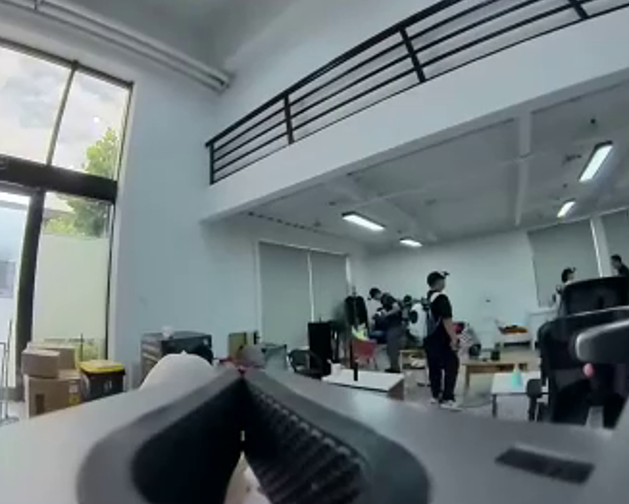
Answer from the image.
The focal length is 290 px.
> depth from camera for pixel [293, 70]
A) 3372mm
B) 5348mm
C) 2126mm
A)
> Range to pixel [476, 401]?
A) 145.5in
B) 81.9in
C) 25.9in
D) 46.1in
A)
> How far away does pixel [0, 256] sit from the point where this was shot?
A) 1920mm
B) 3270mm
A)
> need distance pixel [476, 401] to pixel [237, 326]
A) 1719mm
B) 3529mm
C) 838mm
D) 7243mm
B)
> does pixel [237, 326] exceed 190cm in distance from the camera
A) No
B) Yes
B)
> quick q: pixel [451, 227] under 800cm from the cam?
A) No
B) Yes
B)
